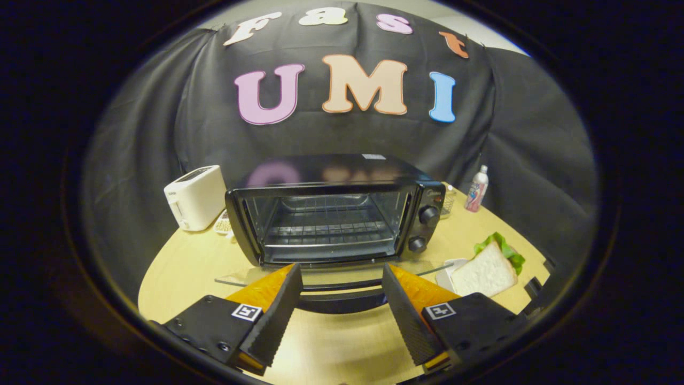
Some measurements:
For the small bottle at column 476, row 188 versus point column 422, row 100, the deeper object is point column 422, row 100.
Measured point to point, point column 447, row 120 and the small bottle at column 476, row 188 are 16.1 inches apart.
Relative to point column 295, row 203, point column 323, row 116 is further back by 6.2 inches.
